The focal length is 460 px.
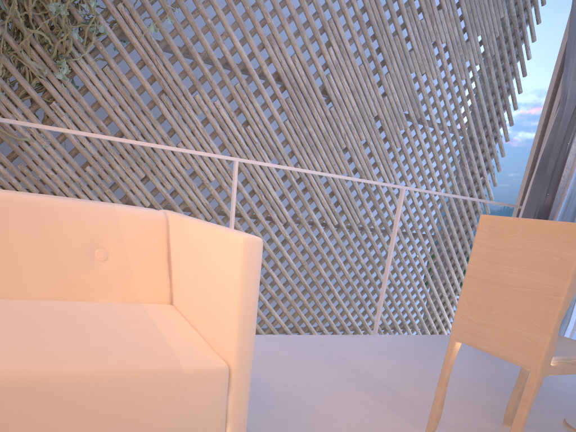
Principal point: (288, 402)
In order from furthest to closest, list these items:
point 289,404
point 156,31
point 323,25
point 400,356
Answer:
1. point 323,25
2. point 156,31
3. point 400,356
4. point 289,404

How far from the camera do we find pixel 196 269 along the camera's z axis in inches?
26.0

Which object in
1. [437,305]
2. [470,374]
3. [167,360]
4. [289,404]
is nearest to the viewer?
[167,360]

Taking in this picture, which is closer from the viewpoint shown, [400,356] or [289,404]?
[289,404]

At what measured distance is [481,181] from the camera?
382cm

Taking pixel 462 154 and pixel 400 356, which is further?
pixel 462 154

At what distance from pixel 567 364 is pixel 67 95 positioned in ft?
8.37

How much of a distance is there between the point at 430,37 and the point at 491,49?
62cm

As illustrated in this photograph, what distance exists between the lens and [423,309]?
407 cm

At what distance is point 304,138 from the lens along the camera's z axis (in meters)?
2.91

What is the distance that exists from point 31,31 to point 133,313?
7.28ft

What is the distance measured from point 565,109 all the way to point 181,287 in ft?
4.99

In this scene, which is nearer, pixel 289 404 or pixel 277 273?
pixel 289 404

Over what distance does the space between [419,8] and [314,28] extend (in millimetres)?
891

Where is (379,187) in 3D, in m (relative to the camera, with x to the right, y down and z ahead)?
(0.66, -1.55, 3.33)

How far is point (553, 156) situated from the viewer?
1554 mm

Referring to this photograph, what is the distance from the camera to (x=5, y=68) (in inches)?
83.7

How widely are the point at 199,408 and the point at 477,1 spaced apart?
4.02 meters

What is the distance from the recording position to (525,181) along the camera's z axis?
1.72m

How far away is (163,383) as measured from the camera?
517 millimetres

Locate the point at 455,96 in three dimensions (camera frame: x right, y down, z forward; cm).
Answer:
(122, -222, 336)

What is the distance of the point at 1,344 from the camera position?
0.49 m

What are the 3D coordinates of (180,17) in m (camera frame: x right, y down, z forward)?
(-0.79, -2.82, 3.40)
